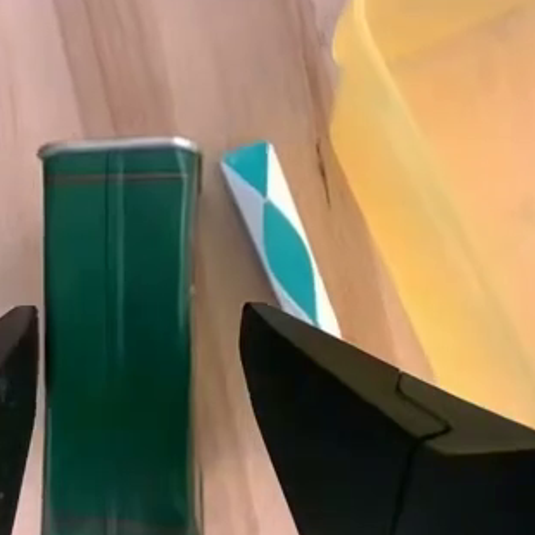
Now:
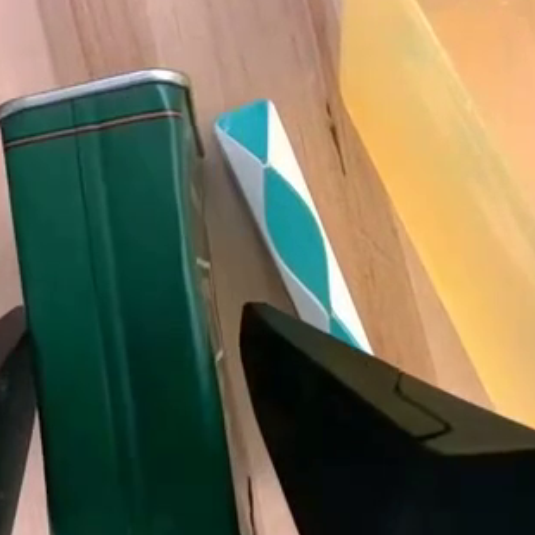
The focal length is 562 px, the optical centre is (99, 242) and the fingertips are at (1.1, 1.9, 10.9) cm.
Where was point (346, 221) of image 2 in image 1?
[330, 247]
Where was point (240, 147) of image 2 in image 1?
[243, 182]
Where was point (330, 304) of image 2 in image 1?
[315, 316]
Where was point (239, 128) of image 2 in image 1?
[242, 165]
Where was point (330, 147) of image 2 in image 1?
[318, 182]
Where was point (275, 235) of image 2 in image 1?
[271, 259]
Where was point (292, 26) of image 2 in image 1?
[289, 74]
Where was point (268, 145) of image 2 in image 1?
[267, 182]
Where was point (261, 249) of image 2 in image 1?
[258, 269]
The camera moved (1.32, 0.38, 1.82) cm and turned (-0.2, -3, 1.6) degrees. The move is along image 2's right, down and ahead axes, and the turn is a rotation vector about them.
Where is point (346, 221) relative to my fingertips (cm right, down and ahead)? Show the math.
Match in image 1: (330, 247)
Lens distortion: small
Corrected for the turn = (330, 247) rotated by (0.2, 3, -1.6) degrees = (365, 238)
Shift in x = 365 - 346 = 19 px
Pixels from centre = 365 - 99 = 266 px
Depth = (focal length * move right - pixels from centre * move ahead) / shift = (562 * 1.32 - 266 * 1.82) / 19 = (741.84 - 484.12) / 19 = 257.72 / 19 = 13.6 cm
Right of the camera = (x - centre x) * depth / focal length = (346 - 99) * 13.6 / 562 = 6.0 cm
Down from the camera = (y - centre y) * depth / focal length = (221 - 242) * 13.6 / 562 = -0.5 cm
Offset = (right, down, depth) - fingertips = (6.0, -0.5, 13.6) - (1.1, 1.9, 10.9) = (4.9, -2.4, 2.7) cm
Between the fingers? no
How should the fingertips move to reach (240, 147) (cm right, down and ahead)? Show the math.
Match in image 1: (243, 182)
Lens distortion: small
Corrected for the turn = (243, 182) rotated by (0.2, 3, -1.6) degrees = (273, 175)
Shift in x = 273 - 240 = 33 px
Pixels from centre = 273 - 99 = 174 px
Depth = (focal length * move right - pixels from centre * move ahead) / shift = (562 * 1.32 - 174 * 1.82) / 33 = (741.84 - 316.68) / 33 = 425.16 / 33 = 12.9 cm
Right of the camera = (x - centre x) * depth / focal length = (240 - 99) * 12.9 / 562 = 3.2 cm
Down from the camera = (y - centre y) * depth / focal length = (147 - 242) * 12.9 / 562 = -2.2 cm
Offset = (right, down, depth) - fingertips = (3.2, -2.2, 12.9) - (1.1, 1.9, 10.9) = (2.1, -4.1, 2.0) cm
Between the fingers? no
